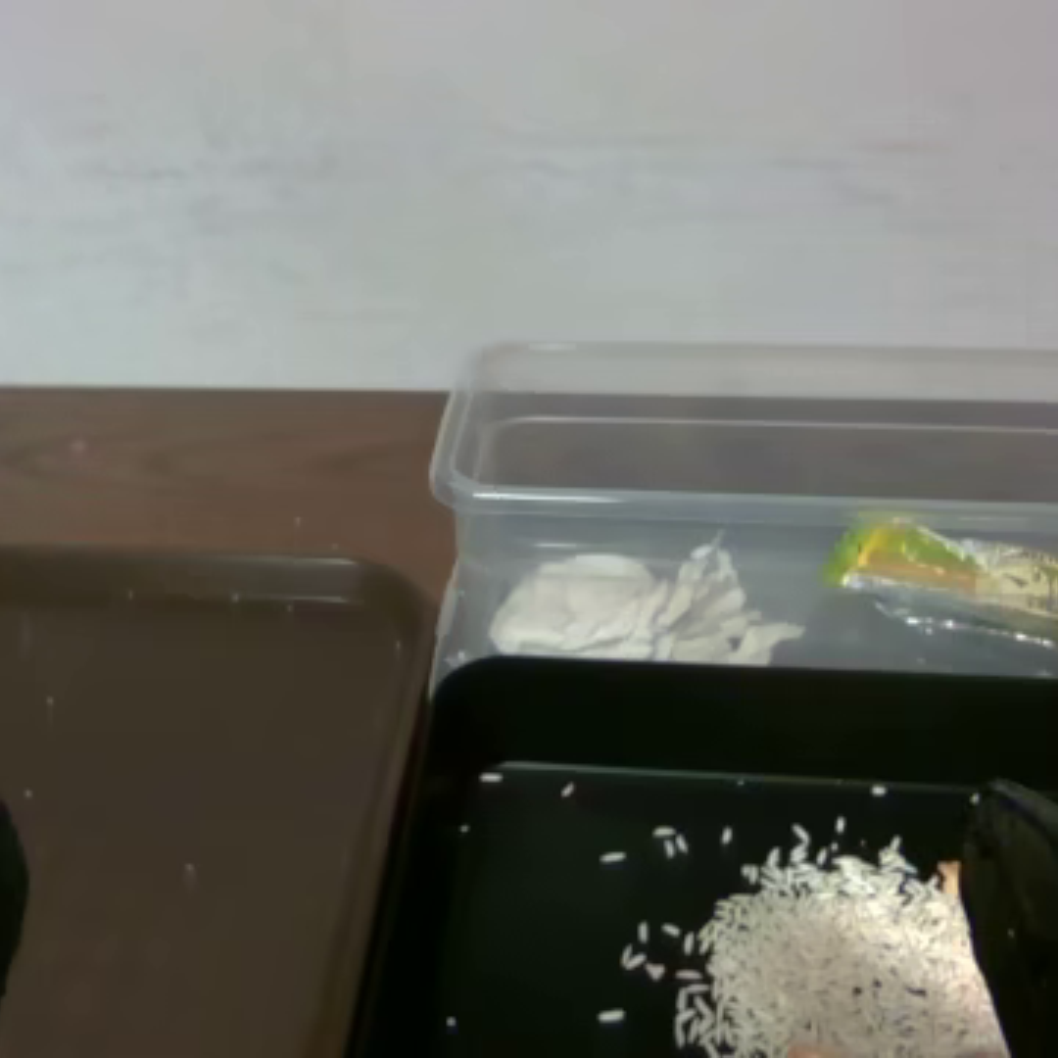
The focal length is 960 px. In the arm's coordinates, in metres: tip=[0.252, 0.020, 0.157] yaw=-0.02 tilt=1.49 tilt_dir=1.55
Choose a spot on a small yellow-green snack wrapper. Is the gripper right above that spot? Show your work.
Small yellow-green snack wrapper: pixel (1015, 586)
Going straight down, the gripper lands: below the picture
Error right in the picture ≈ 0.191 m
Error up in the picture ≈ 0.225 m
Picture right, in the arm's axes = (cos(yaw), sin(yaw)) = (cos(-0.02), sin(-0.02)) = (1.000, -0.020)
Picture up, in the arm's axes = (-sin(yaw), cos(yaw)) = (0.020, 1.000)
Move = error right × picture right + error up × picture up = 0.191 × (1.000, -0.020) + 0.225 × (0.020, 1.000) = (0.196, 0.221) m
New position = tip + move = (0.252, 0.020) + (0.196, 0.221) = (0.448, 0.241) m
Length of the move = √(0.196² + 0.221²) = 0.295 m
Lined up (within 0.02 m)? 0.295 ≥ 0.02, so no
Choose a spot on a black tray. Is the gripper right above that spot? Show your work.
Black tray: pixel (700, 750)
Going straight down, the gripper lands: below the picture
Error right in the picture ≈ 0.069 m
Error up in the picture ≈ 0.179 m
Picture right, in the arm's axes = (cos(yaw), sin(yaw)) = (cos(-0.02), sin(-0.02)) = (1.000, -0.020)
Picture up, in the arm's axes = (-sin(yaw), cos(yaw)) = (0.020, 1.000)
Move = error right × picture right + error up × picture up = 0.069 × (1.000, -0.020) + 0.179 × (0.020, 1.000) = (0.073, 0.178) m
New position = tip + move = (0.252, 0.020) + (0.073, 0.178) = (0.325, 0.198) m
Length of the move = √(0.073² + 0.178²) = 0.192 m
Lined up (within 0.02 m)? 0.192 ≥ 0.02, so no
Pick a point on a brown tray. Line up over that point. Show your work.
Brown tray: pixel (171, 695)
Going straight down, the gripper lands: below the picture
Error right in the picture ≈ -0.123 m
Error up in the picture ≈ 0.221 m
Picture right, in the arm's axes = (cos(yaw), sin(yaw)) = (cos(-0.02), sin(-0.02)) = (1.000, -0.020)
Picture up, in the arm's axes = (-sin(yaw), cos(yaw)) = (0.020, 1.000)
Move = error right × picture right + error up × picture up = -0.123 × (1.000, -0.020) + 0.221 × (0.020, 1.000) = (-0.119, 0.223) m
New position = tip + move = (0.252, 0.020) + (-0.119, 0.223) = (0.133, 0.243) m
Length of the move = √((-0.119)² + 0.223²) = 0.253 m
Lined up before the move (within 0.02 m)? 0.253 ≥ 0.02, so no
